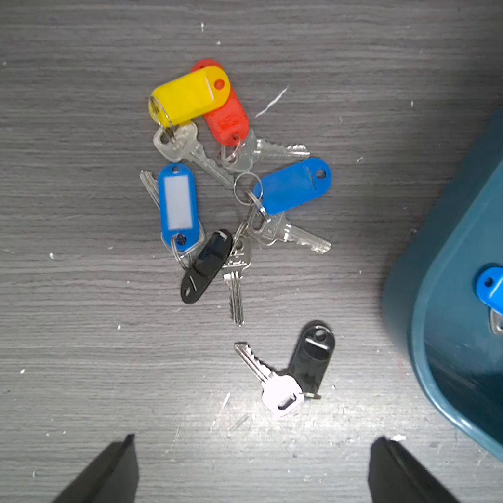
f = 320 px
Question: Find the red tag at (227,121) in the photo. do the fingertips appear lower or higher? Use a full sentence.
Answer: The fingertips are lower in the photo.

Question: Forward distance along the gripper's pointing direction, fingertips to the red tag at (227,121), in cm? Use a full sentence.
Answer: The axial distance from the jaws to the red tag at (227,121) is 14.3cm.

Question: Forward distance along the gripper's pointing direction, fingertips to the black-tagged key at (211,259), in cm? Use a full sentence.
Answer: The axial distance from the jaws to the black-tagged key at (211,259) is 11.1cm.

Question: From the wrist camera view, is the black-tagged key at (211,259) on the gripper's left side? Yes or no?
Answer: Yes

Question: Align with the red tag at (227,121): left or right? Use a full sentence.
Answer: From the hand's current position, the red tag at (227,121) is to the left.

